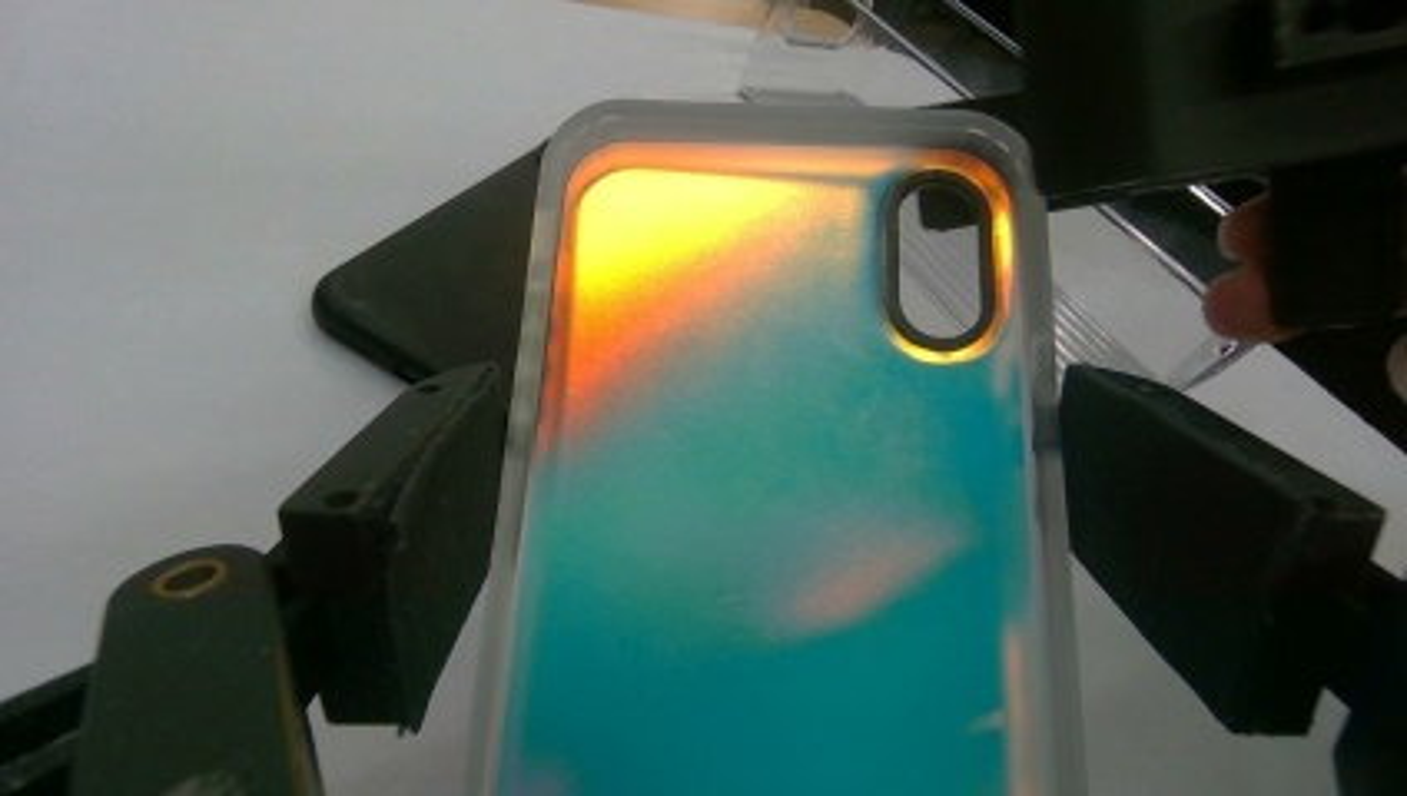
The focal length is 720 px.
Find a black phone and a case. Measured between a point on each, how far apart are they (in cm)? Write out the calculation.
Black phone: at (416, 303), depth ≈ 19.5 cm
Case: at (774, 631), depth ≈ 8.1 cm
Gap in the image plane ≈ 10.0 cm
Depth gap = 19.5 - 8.1 = 11.4 cm
Distance = √(gap in the image plane² + depth gap²) = √(10.0² + 11.4²) = 15.2 cm
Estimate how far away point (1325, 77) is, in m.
0.07
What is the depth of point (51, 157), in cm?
19.8
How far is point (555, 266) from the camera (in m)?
0.09
